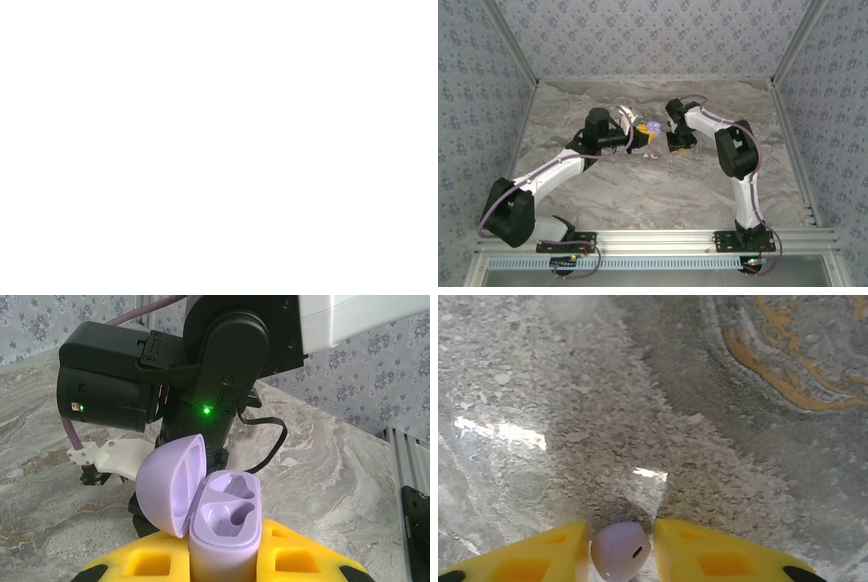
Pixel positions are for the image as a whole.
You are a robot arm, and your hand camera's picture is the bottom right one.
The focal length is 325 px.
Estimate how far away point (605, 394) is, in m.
0.077
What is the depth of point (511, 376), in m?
0.078
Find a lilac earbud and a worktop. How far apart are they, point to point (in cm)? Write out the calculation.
Lilac earbud: at (618, 546), depth ≈ 8.6 cm
Worktop: at (602, 376), depth ≈ 7.5 cm
Difference across the image ≈ 4.4 cm
Depth difference = 8.6 − 7.5 = 1.1 cm
Total distance = √(difference across the image² + depth difference²) = √(4.4² + 1.1²) = 4.5 cm
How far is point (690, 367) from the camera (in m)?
0.071
